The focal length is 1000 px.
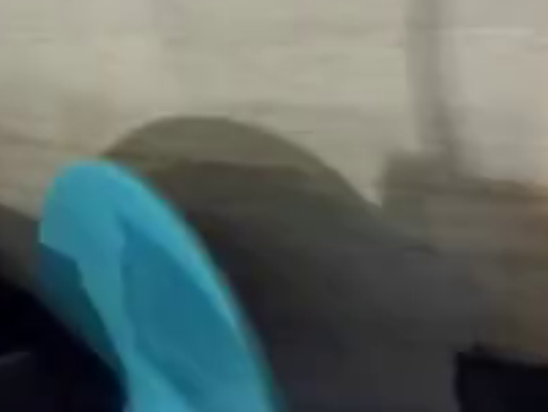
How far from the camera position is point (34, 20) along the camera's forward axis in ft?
0.786

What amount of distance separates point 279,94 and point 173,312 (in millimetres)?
51

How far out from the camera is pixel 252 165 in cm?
22.0

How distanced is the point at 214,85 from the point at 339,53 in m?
0.032

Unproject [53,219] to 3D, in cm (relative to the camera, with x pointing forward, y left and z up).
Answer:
(24.4, 5.4, -0.3)

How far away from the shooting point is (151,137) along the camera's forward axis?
23.2cm

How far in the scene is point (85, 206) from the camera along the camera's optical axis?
0.231 meters

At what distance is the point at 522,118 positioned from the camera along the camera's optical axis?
18.6 cm

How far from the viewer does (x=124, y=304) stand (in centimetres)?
23.1

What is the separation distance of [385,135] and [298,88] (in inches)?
0.82

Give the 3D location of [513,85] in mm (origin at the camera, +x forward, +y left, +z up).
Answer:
(184, -43, 21)

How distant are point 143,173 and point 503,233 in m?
0.087

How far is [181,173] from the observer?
0.230 m

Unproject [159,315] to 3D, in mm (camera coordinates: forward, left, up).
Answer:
(216, 25, -24)

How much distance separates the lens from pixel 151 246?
0.684 feet

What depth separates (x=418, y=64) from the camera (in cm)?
19.2

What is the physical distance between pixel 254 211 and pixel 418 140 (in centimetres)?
4.4
